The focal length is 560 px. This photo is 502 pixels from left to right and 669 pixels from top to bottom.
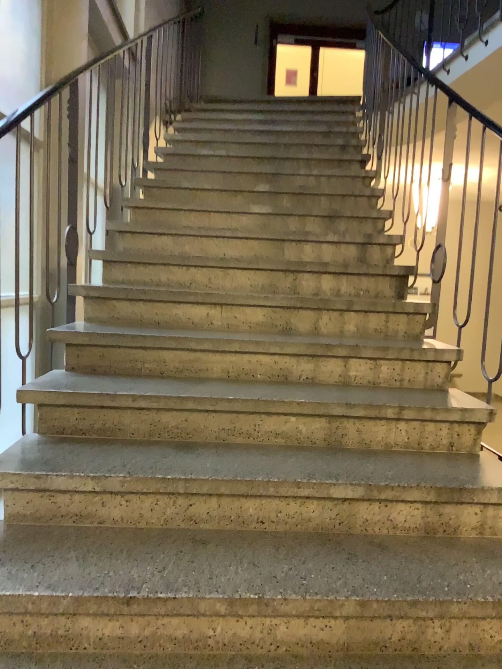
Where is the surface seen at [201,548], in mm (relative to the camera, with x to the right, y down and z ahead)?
(-130, 592, 1484)

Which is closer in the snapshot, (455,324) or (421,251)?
(455,324)

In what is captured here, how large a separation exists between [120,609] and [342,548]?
60 cm

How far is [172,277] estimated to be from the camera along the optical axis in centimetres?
269

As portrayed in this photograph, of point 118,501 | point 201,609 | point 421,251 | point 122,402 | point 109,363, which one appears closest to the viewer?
point 201,609

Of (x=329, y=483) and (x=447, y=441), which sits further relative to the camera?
(x=447, y=441)

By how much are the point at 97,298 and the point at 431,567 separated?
1764 millimetres

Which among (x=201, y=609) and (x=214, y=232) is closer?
(x=201, y=609)

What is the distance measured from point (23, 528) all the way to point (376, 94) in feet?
11.8

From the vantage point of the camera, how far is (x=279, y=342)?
227cm

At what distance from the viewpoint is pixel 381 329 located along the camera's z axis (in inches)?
93.9

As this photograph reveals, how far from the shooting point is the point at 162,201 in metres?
3.39

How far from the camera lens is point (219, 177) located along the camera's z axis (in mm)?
3762

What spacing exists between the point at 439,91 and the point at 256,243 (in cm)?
114

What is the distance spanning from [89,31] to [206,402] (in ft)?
8.04

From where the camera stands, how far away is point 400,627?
1347 millimetres

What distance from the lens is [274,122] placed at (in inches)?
191

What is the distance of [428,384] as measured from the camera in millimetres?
2158

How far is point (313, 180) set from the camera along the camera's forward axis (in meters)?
3.78

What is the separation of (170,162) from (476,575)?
134 inches

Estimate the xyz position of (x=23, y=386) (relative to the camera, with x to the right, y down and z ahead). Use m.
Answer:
(-0.78, 0.20, 1.91)

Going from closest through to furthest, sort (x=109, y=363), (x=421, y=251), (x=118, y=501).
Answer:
(x=118, y=501), (x=109, y=363), (x=421, y=251)

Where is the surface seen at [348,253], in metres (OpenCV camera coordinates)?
(0.52, -0.39, 2.96)
